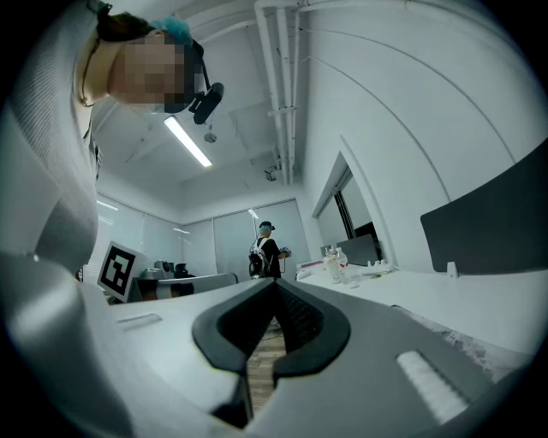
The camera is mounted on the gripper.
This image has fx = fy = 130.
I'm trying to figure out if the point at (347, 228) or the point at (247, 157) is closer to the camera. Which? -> point at (347, 228)
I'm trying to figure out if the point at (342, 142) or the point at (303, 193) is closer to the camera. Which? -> point at (342, 142)
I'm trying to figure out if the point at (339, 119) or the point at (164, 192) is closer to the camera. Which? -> point at (339, 119)
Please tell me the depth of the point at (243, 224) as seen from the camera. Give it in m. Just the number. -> 3.24
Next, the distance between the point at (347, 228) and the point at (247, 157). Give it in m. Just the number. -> 2.96
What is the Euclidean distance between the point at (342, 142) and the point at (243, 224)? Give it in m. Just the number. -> 2.83
